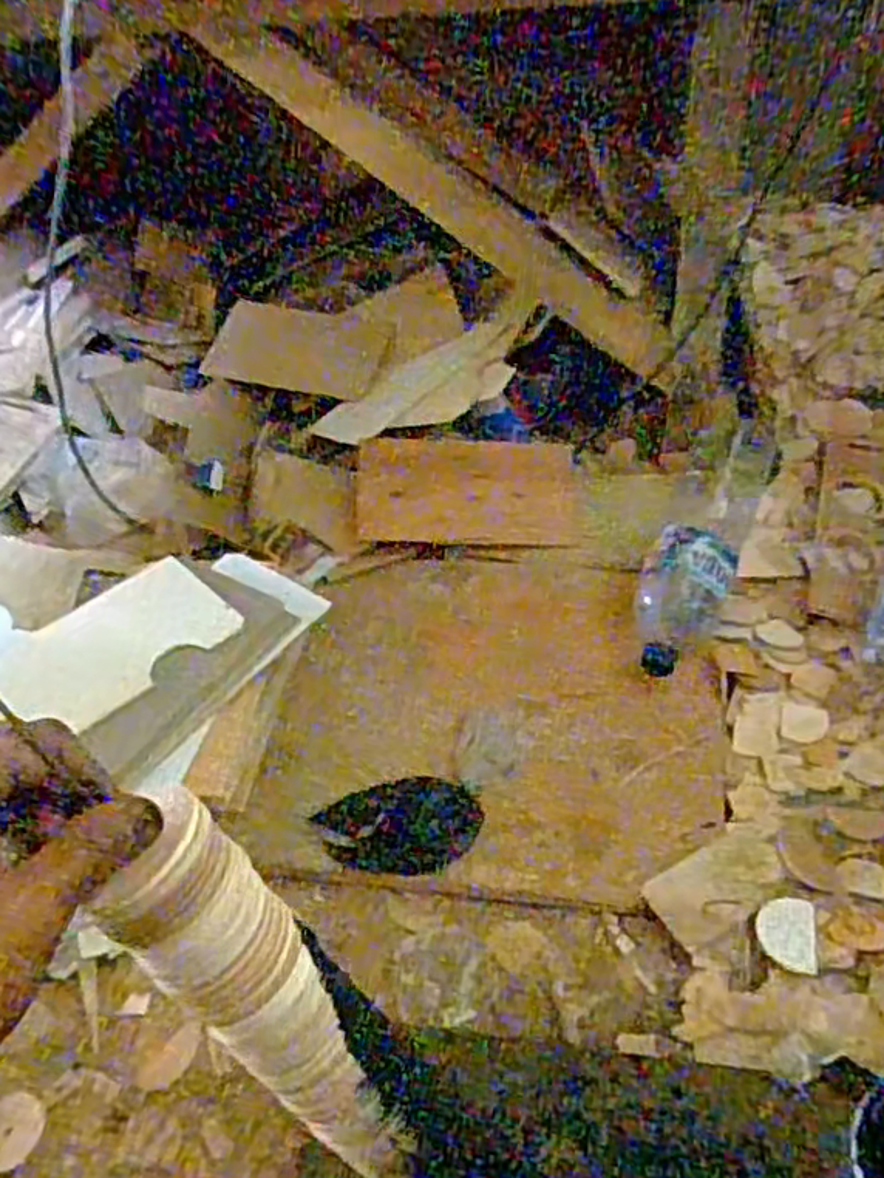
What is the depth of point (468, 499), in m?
1.08
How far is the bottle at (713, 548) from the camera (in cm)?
95.9
